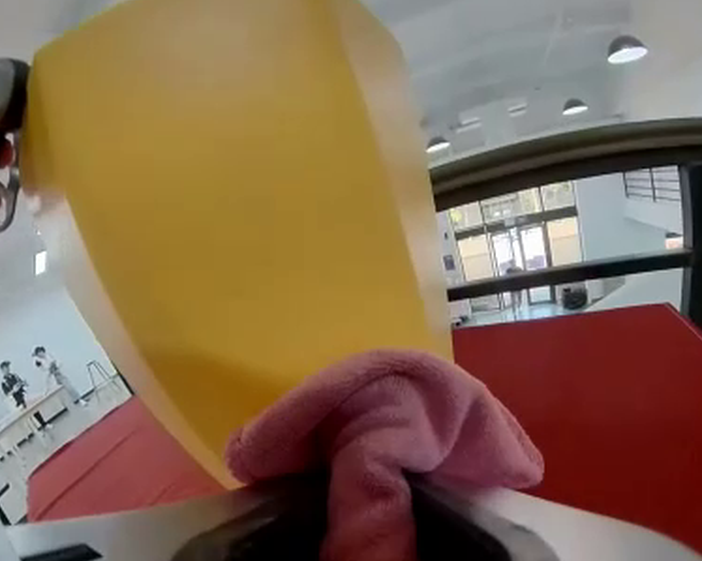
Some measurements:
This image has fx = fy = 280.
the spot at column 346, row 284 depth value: 0.087 m.
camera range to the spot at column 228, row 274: 0.073 m.
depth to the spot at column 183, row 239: 0.069 m.
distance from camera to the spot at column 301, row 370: 0.081 m.
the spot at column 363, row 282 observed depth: 0.089 m.
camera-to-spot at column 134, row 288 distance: 0.062 m.
